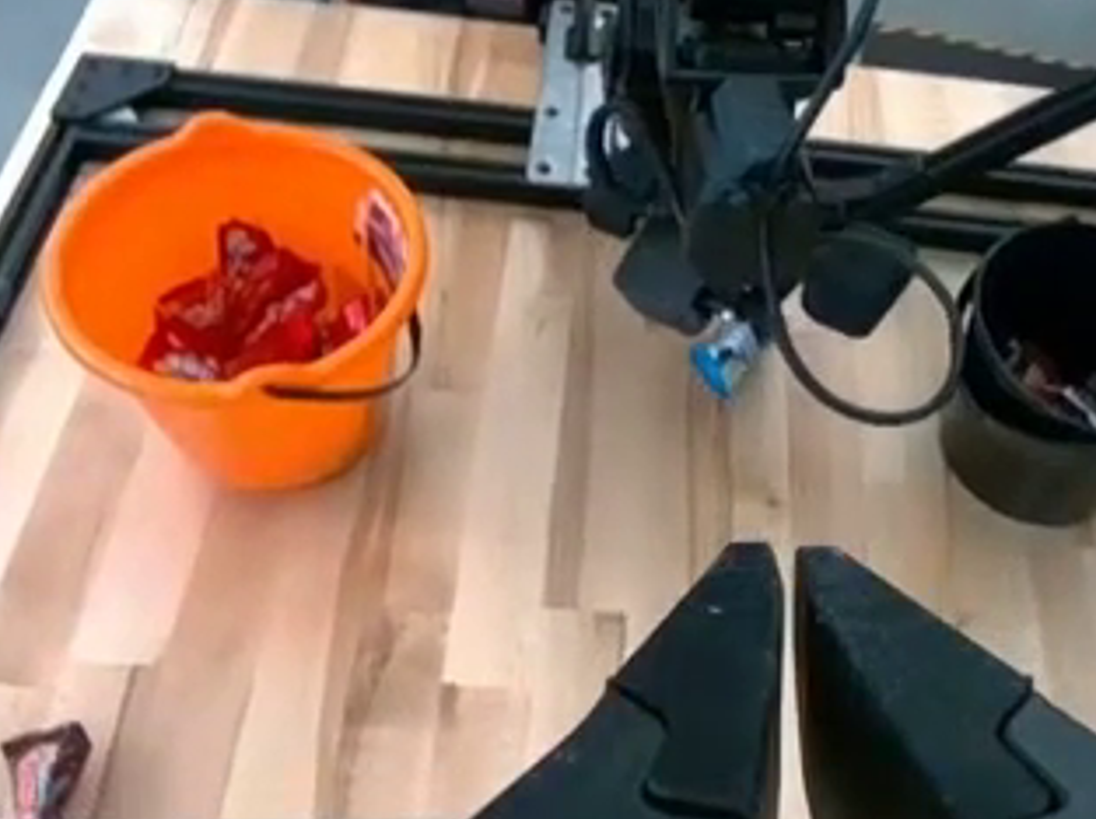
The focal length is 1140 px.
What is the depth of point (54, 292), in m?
0.486
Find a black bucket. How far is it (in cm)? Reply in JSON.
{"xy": [1083, 295], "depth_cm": 65.2}
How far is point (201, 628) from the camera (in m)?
0.547
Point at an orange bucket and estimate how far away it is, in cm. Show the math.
Position in the image: (274, 425)
Edges: (117, 163), (380, 394)
Span in pixels = √((380 - 117)² + (394 - 163)²) = 350 px
True span ≈ 17.1 cm
Depth = focal length × true span / span in pixels = 1140 × 17.1 / 350 = 55.7 cm
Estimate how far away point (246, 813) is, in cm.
50.1
